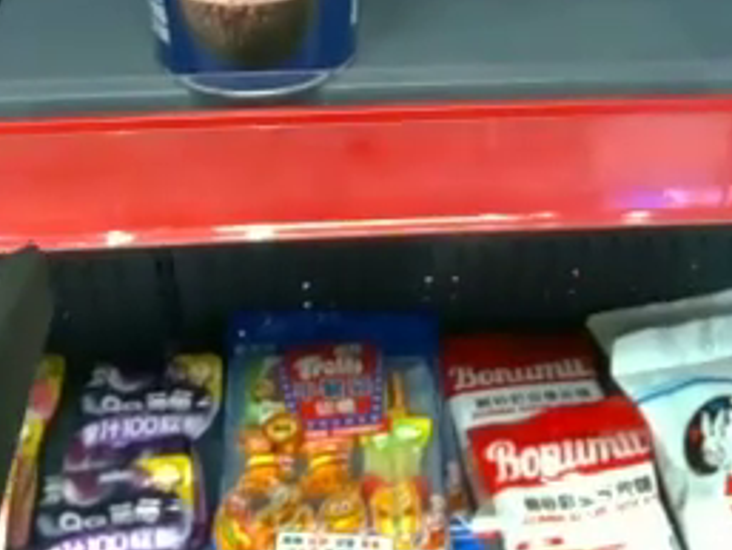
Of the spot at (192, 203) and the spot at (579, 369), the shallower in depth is the spot at (192, 203).
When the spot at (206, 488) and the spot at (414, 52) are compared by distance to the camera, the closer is the spot at (414, 52).
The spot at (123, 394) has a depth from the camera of 702 millimeters.
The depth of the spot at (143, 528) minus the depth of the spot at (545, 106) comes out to 327 millimeters.
